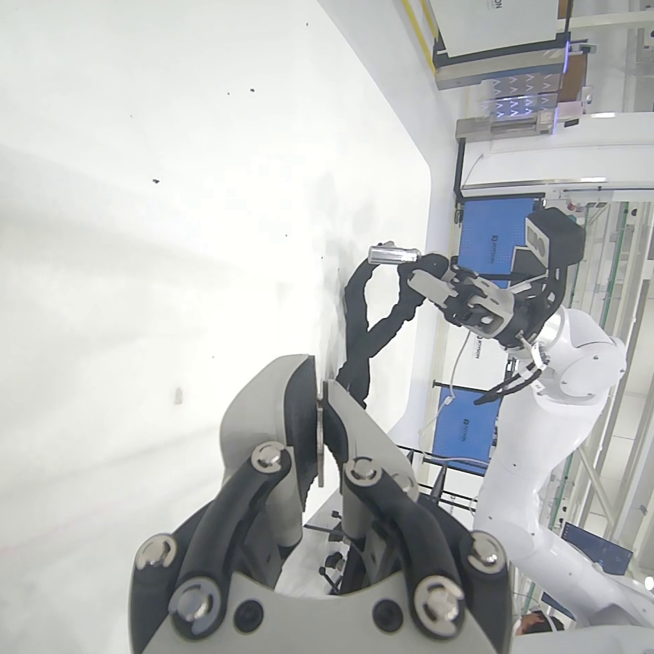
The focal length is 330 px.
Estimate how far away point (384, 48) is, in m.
1.89
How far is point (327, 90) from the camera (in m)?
0.34
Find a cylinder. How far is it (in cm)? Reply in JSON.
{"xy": [392, 253], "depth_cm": 37.5}
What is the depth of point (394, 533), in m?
0.07
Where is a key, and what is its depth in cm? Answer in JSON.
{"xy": [319, 444], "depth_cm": 12.2}
